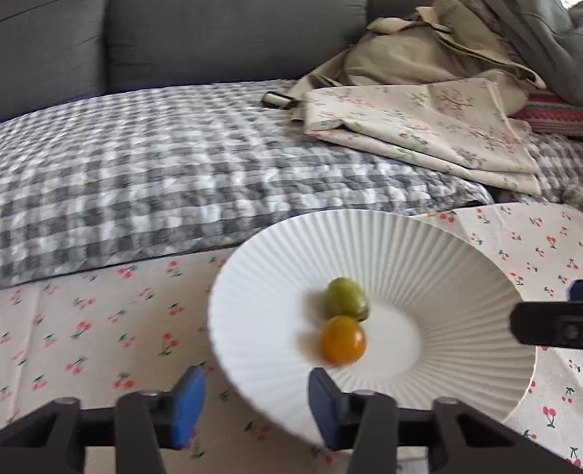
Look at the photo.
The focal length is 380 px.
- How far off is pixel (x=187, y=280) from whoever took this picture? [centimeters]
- 30.1 centimeters from the camera.
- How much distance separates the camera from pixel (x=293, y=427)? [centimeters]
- About 15.9 centimeters from the camera.
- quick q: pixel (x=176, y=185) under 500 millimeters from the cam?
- yes
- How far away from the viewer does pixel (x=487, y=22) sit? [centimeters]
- Close to 57.8 centimeters.
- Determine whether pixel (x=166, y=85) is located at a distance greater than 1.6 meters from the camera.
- no
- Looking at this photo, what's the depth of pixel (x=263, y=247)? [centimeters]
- 28.0 centimeters.
